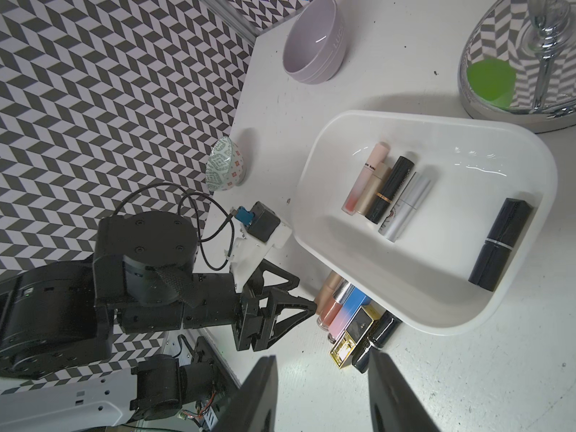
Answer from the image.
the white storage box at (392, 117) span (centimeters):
24.1
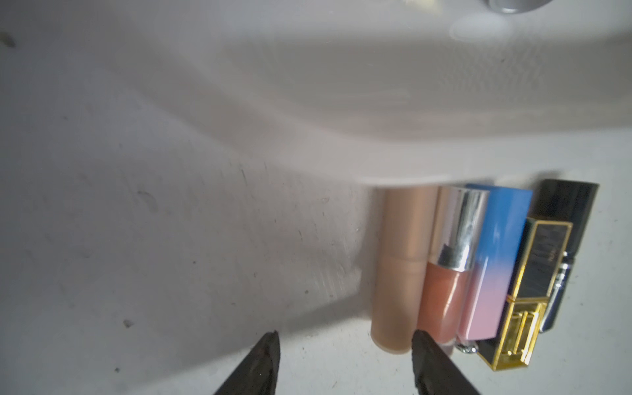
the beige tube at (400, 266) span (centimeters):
7.2
